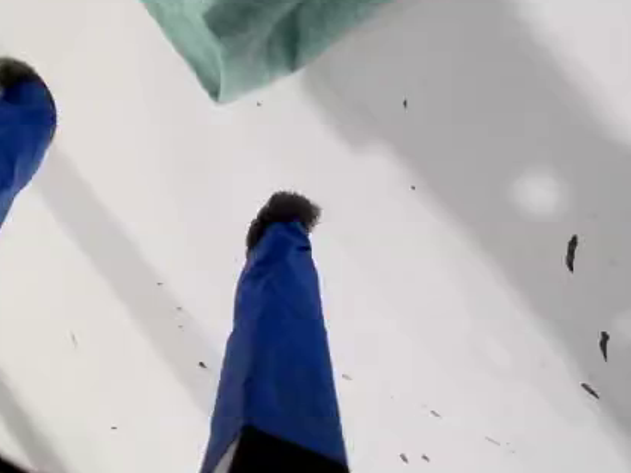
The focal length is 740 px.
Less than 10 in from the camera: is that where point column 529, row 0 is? yes
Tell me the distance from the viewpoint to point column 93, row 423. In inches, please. 15.4 in
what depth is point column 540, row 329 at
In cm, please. 23.6 cm
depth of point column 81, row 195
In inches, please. 12.4 in
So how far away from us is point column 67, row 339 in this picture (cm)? 36.9 cm
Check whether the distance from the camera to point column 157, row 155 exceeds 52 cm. no
